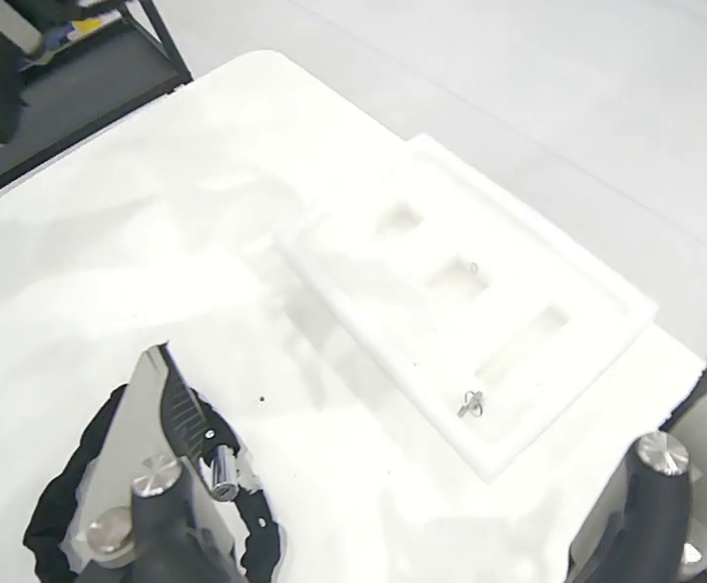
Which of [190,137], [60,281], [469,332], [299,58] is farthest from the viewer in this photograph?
[299,58]

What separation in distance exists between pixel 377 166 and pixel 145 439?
446 millimetres

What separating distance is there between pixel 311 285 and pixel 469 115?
1260mm

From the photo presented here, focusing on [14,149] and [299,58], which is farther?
[299,58]

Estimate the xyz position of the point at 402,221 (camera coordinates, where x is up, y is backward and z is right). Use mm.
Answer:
(70, -468, 45)

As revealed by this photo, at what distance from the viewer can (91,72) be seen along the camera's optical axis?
1166 mm

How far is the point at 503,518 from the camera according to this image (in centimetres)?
33.6

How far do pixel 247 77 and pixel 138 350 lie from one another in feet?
1.356

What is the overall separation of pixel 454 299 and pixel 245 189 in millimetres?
294

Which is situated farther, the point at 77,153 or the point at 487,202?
the point at 77,153

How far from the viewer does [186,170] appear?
0.605m

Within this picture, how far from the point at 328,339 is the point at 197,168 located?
29.8 cm

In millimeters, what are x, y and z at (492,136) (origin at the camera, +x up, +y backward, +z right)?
(490, -1427, 421)

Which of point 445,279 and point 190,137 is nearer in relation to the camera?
point 445,279

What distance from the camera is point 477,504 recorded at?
1.134ft

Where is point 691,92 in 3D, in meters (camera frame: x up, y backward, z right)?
(0.647, -1.333, 1.061)

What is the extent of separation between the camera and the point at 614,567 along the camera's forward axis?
0.200 feet

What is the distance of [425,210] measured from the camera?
1.533 ft

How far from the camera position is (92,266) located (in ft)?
1.806

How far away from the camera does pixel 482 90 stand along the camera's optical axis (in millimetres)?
1535

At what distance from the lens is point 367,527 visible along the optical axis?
13.98 inches

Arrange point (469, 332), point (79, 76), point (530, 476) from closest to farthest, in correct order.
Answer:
1. point (530, 476)
2. point (469, 332)
3. point (79, 76)

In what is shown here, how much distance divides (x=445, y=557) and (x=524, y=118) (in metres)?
1.412
